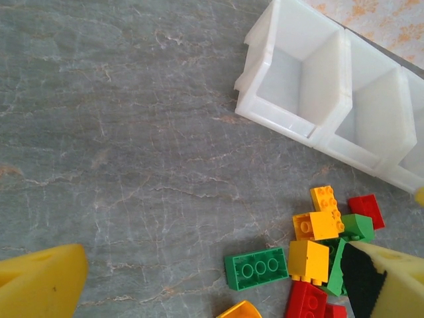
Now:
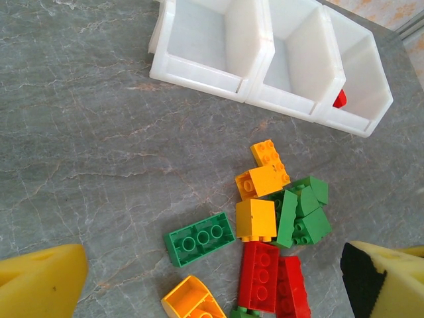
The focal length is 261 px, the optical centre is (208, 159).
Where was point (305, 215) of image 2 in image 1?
hidden
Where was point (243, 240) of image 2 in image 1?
[293, 278]
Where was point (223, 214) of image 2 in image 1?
[281, 250]
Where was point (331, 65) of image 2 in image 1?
[403, 126]
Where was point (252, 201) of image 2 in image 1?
[309, 242]
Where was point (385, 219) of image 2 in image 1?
out of view
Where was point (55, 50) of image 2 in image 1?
[161, 78]
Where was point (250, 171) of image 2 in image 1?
[310, 213]
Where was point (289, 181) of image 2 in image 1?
[343, 230]
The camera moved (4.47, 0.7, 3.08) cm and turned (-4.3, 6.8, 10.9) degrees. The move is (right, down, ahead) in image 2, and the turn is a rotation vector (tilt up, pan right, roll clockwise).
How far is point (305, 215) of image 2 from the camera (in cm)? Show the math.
Match in image 1: hidden, so can't triangulate
Estimated depth ~ 30.4 cm
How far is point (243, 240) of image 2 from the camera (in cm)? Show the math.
Match in image 1: (293, 278)
Lens distortion: small
With the camera's turn undone = (293, 278) rotated by (4.3, -6.8, -10.9) degrees = (276, 238)
Parallax in x = 276 - 243 = 33 px
Pixels from centre = 276 - 208 = 68 px
Depth = (focal length * move right - pixels from centre * move ahead) / parallax = (261 * 4.47 - 68 * 3.08) / 33 = (1166.67 - 209.44) / 33 = 957.23 / 33 = 29.0 cm
